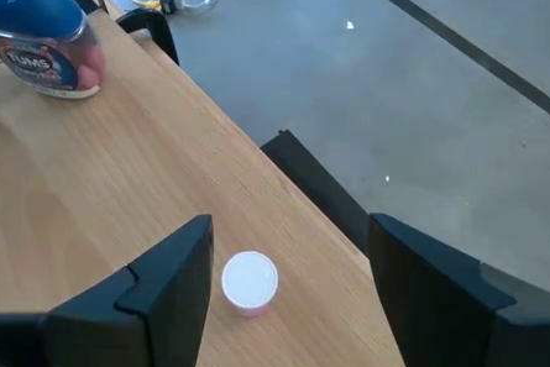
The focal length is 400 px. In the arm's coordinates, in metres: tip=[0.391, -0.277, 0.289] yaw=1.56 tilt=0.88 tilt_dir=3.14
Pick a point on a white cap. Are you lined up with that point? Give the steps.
White cap: at (249, 277)
Going straight down, the gripper lands at: (278, 316)
Gap right in the picture ≈ -0.016 m
Gap up in the picture ≈ 0.007 m
Picture right, in the arm's axes = (cos(yaw), sin(yaw)) = (cos(1.56), sin(1.56)) = (0.011, 1.000)
Picture up, in the arm's axes = (-sin(yaw), cos(yaw)) = (-1.000, 0.011)
Move = gap right × picture right + gap up × picture up = -0.016 × (0.011, 1.000) + 0.007 × (-1.000, 0.011) = (-0.007, -0.016) m
Goal = tip + move = (0.391, -0.277) + (-0.007, -0.016) = (0.384, -0.293) m
Distance to move = √((-0.007)² + (-0.016)²) = 0.017 m
Lined up (within 0.02 m)? 0.017 < 0.02, so yes
